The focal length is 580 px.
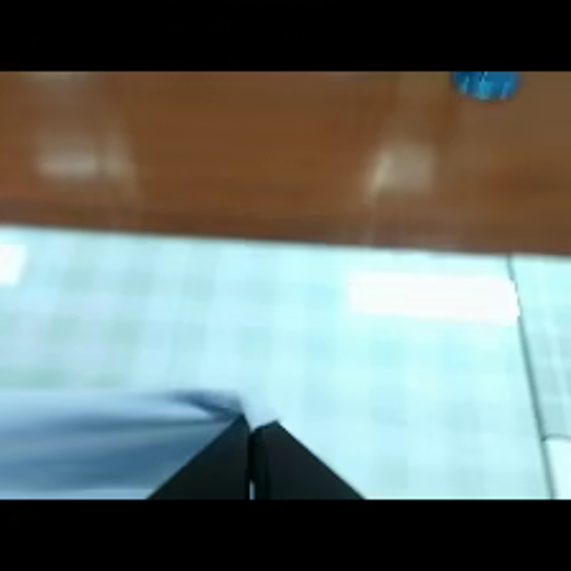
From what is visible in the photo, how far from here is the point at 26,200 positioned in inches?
31.60

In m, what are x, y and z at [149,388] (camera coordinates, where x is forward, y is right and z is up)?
(0.687, -0.116, -0.084)

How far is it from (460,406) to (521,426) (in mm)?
68

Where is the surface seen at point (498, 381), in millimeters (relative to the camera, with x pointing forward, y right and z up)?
(693, 296, -76)

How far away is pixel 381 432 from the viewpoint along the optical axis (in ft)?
2.15

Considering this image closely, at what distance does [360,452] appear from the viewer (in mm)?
642

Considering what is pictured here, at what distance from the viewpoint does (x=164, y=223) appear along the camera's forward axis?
816 mm

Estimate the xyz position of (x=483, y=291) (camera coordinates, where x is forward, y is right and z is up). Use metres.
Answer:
(0.763, 0.307, 0.033)

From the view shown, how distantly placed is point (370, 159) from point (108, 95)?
41.8 centimetres

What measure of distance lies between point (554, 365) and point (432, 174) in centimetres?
30.7

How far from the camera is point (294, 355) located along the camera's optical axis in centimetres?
71.2

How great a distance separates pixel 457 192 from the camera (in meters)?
0.81

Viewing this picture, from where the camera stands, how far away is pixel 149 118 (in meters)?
0.88

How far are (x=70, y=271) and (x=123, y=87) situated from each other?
33.6 cm

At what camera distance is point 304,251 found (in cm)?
80.0

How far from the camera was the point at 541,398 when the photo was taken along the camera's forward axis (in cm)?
67.9

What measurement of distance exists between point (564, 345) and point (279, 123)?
49.7 cm

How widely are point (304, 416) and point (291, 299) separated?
0.17m
